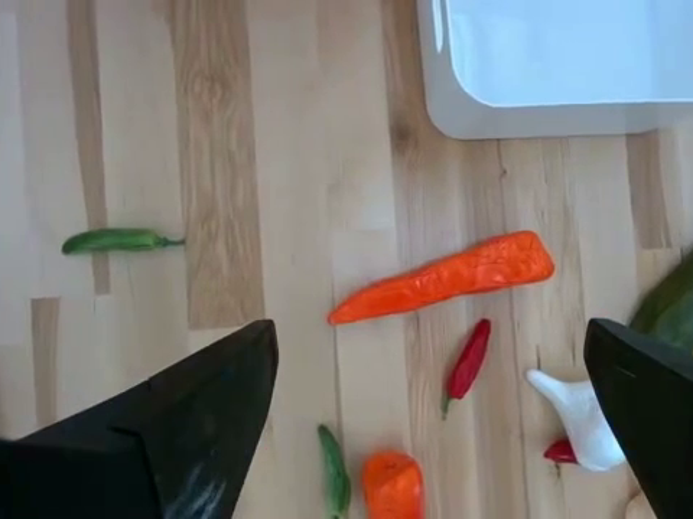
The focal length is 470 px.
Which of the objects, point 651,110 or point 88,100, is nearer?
point 651,110

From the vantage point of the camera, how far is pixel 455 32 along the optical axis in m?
0.319

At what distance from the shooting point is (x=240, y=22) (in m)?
0.309

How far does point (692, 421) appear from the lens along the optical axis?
6.9 centimetres

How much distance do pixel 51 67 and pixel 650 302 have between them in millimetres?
418

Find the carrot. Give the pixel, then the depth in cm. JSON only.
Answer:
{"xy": [443, 277], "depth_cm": 28.9}

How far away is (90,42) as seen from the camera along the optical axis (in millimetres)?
301

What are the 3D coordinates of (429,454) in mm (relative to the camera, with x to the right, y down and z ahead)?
(55, 129, 305)

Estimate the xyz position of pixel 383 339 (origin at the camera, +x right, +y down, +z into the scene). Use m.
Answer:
(0.025, 0.052, 0.306)

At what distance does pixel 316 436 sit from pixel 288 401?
29 millimetres

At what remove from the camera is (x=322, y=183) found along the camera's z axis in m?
0.308

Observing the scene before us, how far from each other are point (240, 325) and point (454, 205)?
16.0 centimetres

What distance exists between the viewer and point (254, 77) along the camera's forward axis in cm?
30.8

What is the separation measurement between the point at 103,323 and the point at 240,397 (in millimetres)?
242

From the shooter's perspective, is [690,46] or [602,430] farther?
[690,46]

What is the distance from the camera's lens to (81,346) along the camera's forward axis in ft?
0.959

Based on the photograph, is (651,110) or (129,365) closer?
(651,110)

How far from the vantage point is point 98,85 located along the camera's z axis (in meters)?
0.301
